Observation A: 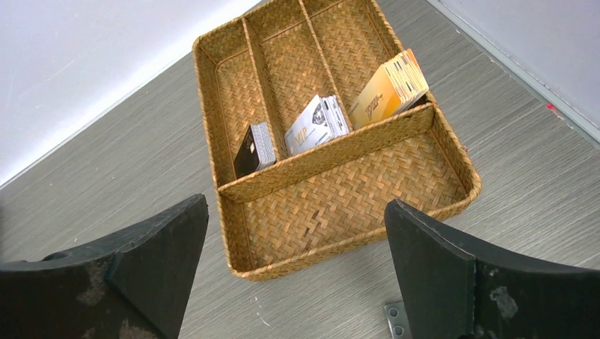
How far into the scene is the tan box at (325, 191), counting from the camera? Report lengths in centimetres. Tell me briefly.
About 36.7cm from the camera.

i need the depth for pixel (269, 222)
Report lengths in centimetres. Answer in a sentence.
I'd estimate 37.7cm.

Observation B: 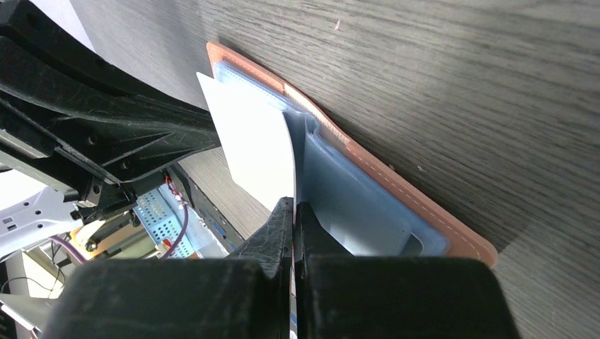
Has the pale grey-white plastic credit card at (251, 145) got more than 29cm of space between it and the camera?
Nope.

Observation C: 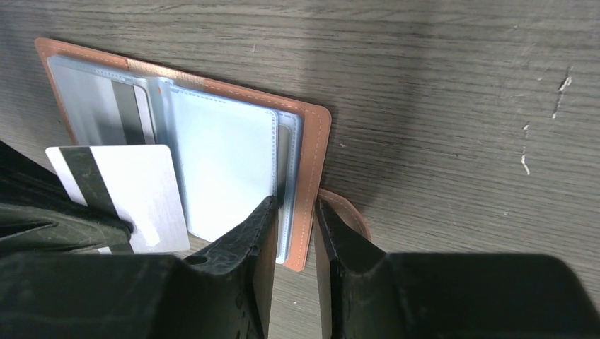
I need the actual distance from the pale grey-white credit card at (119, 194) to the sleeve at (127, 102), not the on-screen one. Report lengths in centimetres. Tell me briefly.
Roughly 4.9cm.

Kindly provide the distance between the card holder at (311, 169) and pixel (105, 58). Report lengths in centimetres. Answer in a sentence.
They're about 11.6cm apart.

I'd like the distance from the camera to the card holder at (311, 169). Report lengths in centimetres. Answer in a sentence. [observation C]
The depth is 13.8cm.

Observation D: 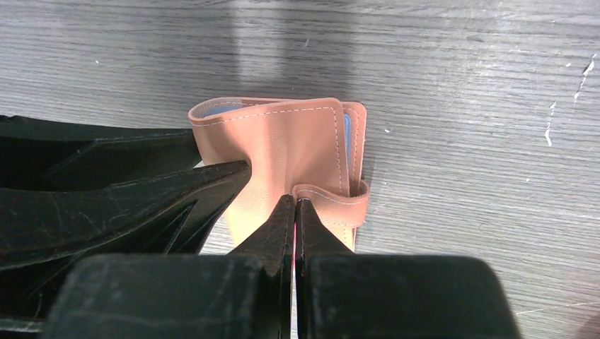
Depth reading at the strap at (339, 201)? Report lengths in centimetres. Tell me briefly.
Somewhere near 14.2cm.

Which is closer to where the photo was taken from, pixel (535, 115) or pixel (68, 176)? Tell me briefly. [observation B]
Pixel (535, 115).

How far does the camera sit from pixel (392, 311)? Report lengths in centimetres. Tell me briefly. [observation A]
Approximately 29.6cm.

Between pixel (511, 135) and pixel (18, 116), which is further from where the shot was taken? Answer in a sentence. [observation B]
It's pixel (18, 116).

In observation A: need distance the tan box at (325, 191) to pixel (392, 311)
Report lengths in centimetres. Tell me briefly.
Estimated: 14.6cm.

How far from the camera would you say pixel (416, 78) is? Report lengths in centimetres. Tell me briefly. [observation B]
8.5cm from the camera.

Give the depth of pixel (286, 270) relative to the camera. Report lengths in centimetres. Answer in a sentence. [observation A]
Pixel (286, 270) sits about 31.4cm away.

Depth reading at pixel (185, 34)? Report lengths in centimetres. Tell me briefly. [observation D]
Estimated at 12.4cm.

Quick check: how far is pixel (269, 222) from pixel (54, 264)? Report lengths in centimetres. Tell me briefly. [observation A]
31.4cm

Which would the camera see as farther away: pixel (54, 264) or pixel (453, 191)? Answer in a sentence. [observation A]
Pixel (453, 191) is deeper.

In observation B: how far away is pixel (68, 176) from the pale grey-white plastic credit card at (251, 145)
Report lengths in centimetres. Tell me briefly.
Best guess: 11.4cm.

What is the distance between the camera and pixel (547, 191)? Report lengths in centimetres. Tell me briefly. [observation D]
Maybe 13.9cm.

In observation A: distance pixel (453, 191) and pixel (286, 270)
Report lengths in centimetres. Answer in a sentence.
The distance is about 19.2cm.

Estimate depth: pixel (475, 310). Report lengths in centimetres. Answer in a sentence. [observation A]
That's 7.4cm.

